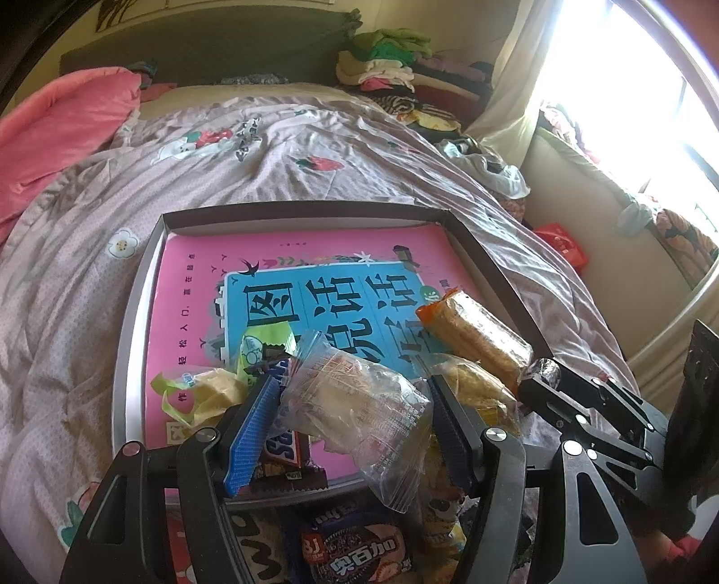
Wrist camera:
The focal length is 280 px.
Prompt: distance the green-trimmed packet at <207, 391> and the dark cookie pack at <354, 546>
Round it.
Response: Roughly 11 centimeters.

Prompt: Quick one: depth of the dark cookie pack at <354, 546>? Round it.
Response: Its depth is about 10 centimeters.

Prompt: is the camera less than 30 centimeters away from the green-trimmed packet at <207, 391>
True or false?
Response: True.

